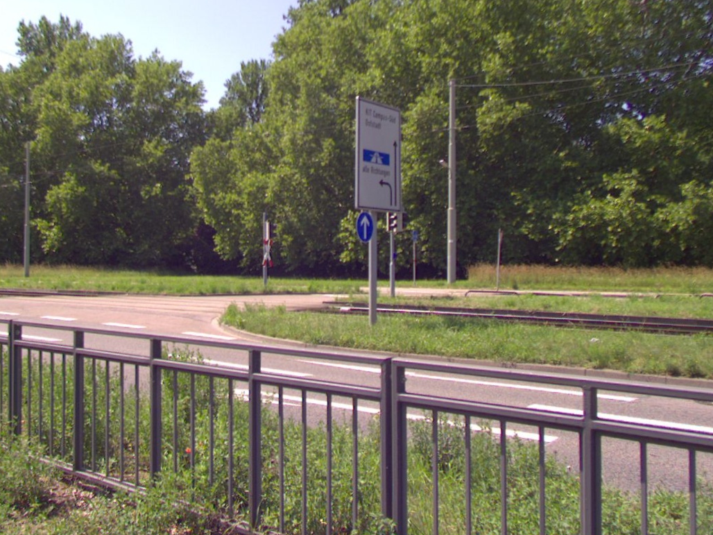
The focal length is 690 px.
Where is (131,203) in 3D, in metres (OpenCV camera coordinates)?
(-20.88, -5.72, 61.85)

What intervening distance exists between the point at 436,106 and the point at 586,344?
105 ft

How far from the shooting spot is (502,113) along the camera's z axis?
41.2 metres

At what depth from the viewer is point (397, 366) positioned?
11.2 m

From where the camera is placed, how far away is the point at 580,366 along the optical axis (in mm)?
10604

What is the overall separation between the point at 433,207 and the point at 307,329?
1165 inches

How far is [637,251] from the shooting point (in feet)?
131

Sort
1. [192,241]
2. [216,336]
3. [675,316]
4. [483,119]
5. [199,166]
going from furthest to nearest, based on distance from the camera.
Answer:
1. [192,241]
2. [199,166]
3. [483,119]
4. [675,316]
5. [216,336]

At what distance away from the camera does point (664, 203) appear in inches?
1600

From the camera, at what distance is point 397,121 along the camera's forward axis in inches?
561

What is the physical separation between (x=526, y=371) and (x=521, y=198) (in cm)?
3237

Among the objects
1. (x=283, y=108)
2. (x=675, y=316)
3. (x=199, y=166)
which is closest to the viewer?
(x=675, y=316)

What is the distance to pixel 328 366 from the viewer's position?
10925mm

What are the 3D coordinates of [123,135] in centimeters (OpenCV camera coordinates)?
(-2491, -1370, 7109)

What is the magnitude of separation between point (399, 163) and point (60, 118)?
5443 cm

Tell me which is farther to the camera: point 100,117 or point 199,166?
point 100,117

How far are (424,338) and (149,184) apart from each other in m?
53.2

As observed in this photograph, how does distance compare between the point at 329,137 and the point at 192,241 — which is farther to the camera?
the point at 192,241

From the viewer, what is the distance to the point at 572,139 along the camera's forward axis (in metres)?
45.9

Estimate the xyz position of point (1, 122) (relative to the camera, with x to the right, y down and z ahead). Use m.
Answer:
(-39.19, -15.59, 71.39)

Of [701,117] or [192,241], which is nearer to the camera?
[701,117]

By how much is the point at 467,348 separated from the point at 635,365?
2.50m

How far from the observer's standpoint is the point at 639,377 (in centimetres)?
1008
